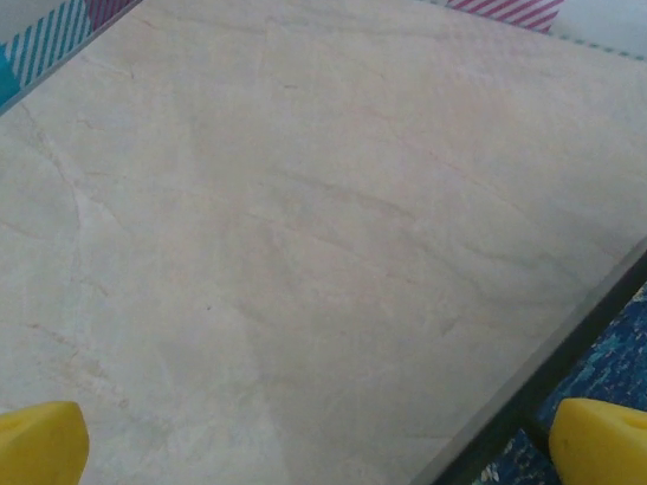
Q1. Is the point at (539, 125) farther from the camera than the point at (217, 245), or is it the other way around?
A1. The point at (539, 125).

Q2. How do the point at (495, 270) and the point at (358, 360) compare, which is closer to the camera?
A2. The point at (358, 360).

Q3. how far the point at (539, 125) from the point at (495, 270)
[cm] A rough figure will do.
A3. Approx. 13 cm.

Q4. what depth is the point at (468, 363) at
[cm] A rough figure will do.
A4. Approx. 19 cm.

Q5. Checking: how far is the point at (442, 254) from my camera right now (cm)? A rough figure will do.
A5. Approx. 23 cm.

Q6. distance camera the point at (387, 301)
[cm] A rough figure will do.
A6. Approx. 21 cm.

